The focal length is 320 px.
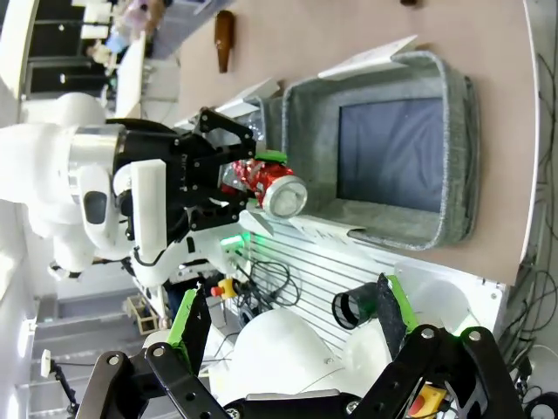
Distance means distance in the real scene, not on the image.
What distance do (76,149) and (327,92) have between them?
1.298 ft

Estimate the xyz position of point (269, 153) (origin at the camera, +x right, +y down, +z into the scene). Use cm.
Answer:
(-1.0, -6.8, 34.2)

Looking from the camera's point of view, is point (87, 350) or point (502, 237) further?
point (87, 350)

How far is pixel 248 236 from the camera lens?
108.6 cm

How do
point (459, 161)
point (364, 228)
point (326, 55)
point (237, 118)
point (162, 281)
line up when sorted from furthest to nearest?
point (162, 281) > point (237, 118) > point (326, 55) > point (364, 228) > point (459, 161)

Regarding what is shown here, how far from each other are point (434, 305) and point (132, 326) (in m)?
5.026

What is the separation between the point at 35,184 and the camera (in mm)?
261

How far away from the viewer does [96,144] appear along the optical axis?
0.875 ft

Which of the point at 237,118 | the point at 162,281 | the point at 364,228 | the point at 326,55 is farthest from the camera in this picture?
the point at 162,281

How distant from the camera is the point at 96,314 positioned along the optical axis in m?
4.628

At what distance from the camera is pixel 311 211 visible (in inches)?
21.69

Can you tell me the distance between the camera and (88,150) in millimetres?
264

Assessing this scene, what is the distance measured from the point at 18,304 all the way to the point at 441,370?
5.275 m

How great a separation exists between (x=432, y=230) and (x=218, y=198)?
273mm

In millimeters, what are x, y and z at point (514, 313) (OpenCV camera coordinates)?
(441, 183, 458)

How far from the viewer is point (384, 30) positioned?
42.9cm

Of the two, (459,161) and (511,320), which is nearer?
(459,161)

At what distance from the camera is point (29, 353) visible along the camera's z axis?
9.945 ft

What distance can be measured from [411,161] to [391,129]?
5.9cm

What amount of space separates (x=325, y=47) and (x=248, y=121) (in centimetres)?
25.6

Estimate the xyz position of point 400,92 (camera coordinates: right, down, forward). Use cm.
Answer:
(17.6, -17.9, 41.4)

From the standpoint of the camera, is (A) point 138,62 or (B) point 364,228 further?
(A) point 138,62

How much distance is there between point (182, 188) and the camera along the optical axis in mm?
314
